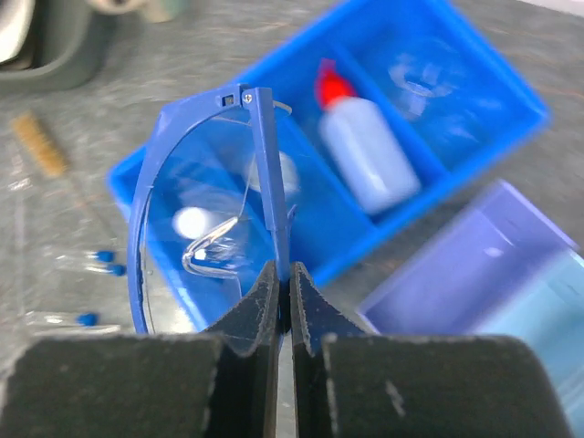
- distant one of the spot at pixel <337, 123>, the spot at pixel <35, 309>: spot at pixel <35, 309>
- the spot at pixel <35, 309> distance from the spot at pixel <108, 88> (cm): 27.8
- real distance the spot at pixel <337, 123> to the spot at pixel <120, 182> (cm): 21.1
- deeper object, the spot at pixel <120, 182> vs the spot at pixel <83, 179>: spot at pixel <83, 179>
